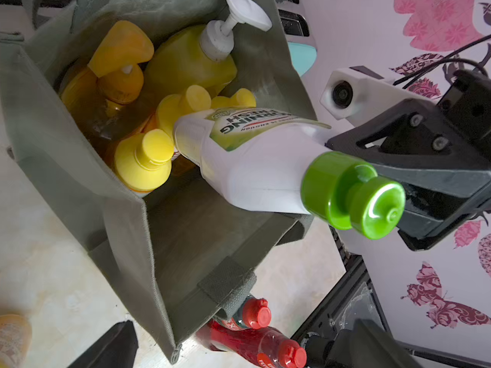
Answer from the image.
Splitting the picture with one vertical line so the green cap seen at x=351, y=197 and the white bottle seen at x=265, y=161 land on different sides, which side gets the green cap seen at x=351, y=197: left or right?
(A) left (B) right
Answer:
B
If you widened the canvas to add room next to the white bottle seen at x=265, y=161 on the side away from the green cap seen at x=351, y=197, which edge would you extend, left or right?
(A) left (B) right
Answer:
A
